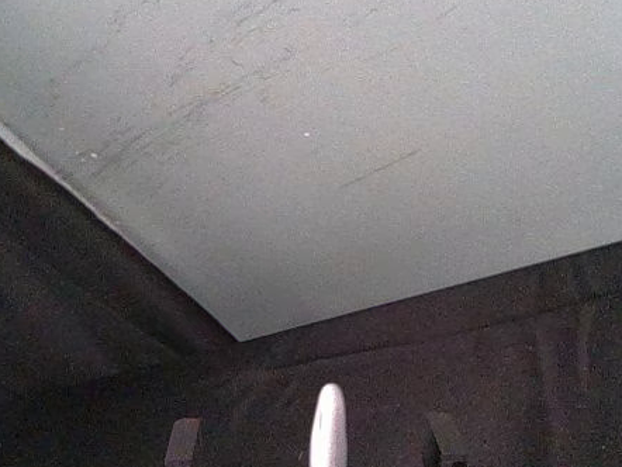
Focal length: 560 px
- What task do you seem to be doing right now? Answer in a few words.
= Unclear; no task is evident
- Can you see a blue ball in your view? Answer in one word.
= No
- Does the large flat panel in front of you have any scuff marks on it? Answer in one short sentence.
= Yes, it has dark scuff marks.
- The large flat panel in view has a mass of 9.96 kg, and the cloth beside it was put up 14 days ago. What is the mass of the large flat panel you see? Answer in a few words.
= 9.96 kg
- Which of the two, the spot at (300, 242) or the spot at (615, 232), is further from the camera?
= spot at (300, 242)
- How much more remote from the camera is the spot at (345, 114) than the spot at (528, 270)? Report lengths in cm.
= 31.9
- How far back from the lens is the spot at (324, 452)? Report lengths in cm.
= 16.1
